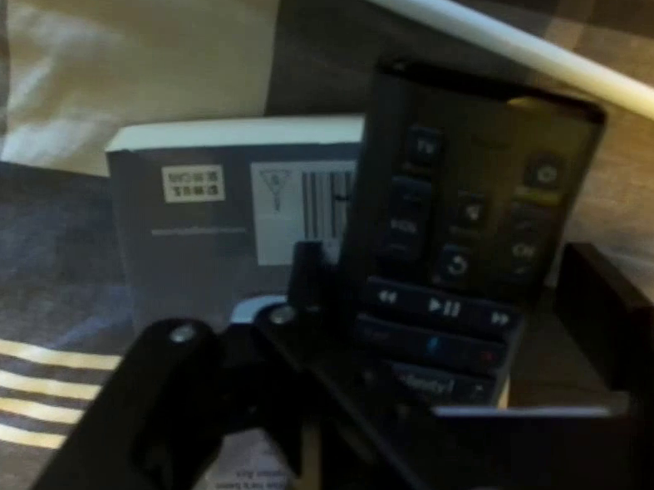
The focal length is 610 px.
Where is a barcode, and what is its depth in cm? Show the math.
Pixel: (325, 205)
Edges: (327, 172), (327, 240)
Size in the image = 240 - 172 = 68 px
True size ~ 1.8 cm
Distance from the camera = focal length * true size / size in the image = 610 * 1.8 / 68 = 16.1 cm
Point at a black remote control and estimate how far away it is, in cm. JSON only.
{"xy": [470, 205], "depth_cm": 13.5}
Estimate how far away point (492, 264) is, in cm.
14.0
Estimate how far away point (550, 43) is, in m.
0.157
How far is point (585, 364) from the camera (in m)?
0.188
